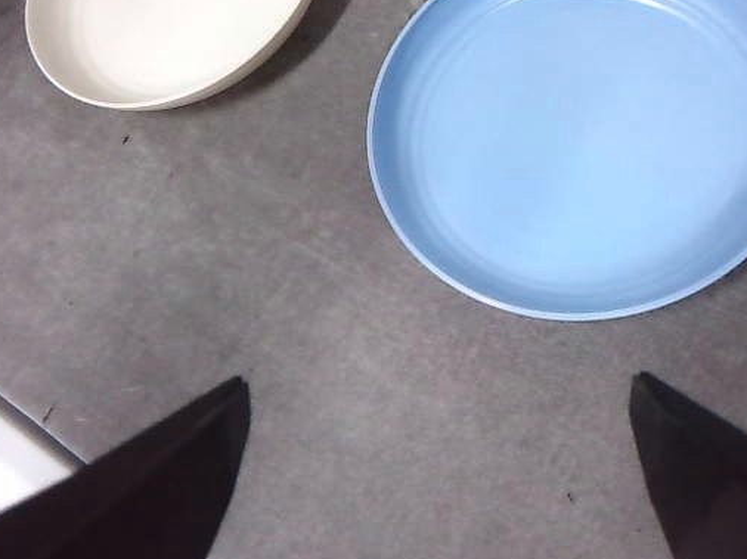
**side-to-side offset of the blue plate near (594, 109) from fingertips**
Right by 7.5 centimetres

**The white plate near (154, 16) closer than 20 centimetres to the fingertips?**
No

**If I'm looking through this camera, how far away is the blue plate near (594, 109)?**
32.7 centimetres

